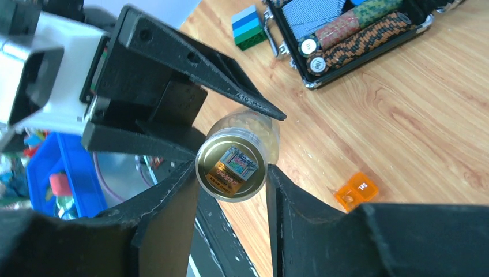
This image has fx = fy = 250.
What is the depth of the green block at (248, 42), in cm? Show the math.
Actual size ≈ 6.5 cm
Opposite edges: (239, 48), (265, 34)
Apparent size = √((265 − 239)² + (48 − 34)²) = 30 px
Depth = focal length × actual size ÷ apparent size = 250 × 6.5 ÷ 30 = 54.2 cm
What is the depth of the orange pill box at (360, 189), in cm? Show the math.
Actual size ≈ 5.7 cm
Opposite edges: (343, 206), (370, 180)
Apparent size = √((370 − 343)² + (206 − 180)²) = 37 px
Depth = focal length × actual size ÷ apparent size = 250 × 5.7 ÷ 37 = 38.5 cm
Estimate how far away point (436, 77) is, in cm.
37.5
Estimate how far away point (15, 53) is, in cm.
10.7
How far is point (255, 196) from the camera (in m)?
0.49
